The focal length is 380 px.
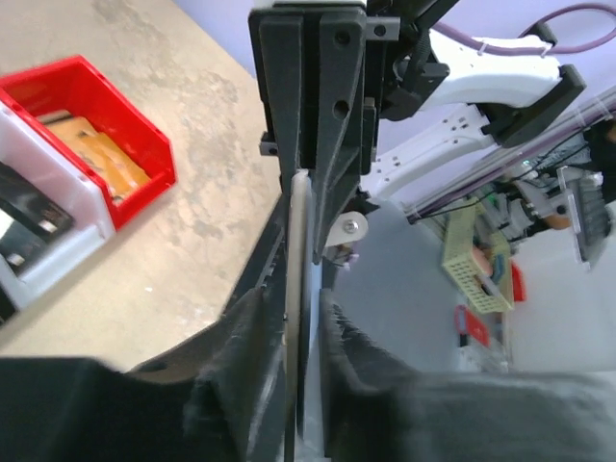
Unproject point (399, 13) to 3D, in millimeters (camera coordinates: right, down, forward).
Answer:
(58, -147, 248)

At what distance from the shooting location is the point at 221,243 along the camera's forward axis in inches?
22.09

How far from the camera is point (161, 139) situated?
0.47m

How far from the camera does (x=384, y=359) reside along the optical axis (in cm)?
7.9

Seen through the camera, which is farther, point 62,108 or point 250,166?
point 250,166

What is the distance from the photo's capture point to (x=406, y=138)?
0.86 metres

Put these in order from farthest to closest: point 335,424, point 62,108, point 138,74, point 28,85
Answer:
1. point 138,74
2. point 62,108
3. point 28,85
4. point 335,424

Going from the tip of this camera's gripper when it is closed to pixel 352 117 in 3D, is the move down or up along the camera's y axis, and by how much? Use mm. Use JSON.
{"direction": "up", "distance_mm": 92}

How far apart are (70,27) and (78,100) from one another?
0.16 metres

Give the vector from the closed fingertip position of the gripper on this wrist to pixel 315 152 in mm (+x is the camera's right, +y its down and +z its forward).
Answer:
(9, -69, 54)

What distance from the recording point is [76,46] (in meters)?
0.54

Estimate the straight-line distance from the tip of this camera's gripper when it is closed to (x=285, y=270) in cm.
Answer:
47.3

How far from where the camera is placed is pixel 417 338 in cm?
77.2

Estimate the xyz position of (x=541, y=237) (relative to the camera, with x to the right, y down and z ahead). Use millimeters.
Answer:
(2021, 27, 3282)

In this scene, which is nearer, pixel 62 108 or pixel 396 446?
pixel 396 446

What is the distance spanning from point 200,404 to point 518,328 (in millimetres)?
3392

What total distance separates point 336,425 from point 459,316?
0.94 metres

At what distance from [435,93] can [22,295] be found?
42.6 centimetres

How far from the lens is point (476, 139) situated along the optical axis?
49.3cm

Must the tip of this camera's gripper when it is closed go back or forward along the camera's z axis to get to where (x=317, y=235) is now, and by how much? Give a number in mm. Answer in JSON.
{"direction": "forward", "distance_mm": 44}

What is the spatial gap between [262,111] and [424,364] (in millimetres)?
612

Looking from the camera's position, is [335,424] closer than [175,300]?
Yes

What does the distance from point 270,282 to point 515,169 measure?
600 mm

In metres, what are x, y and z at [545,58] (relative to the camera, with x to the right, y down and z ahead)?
(0.252, -0.190, 0.400)

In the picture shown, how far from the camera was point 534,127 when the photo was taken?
1.506 ft

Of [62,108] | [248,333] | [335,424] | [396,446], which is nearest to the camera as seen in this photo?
[396,446]

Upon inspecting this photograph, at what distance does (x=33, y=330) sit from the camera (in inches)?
14.36
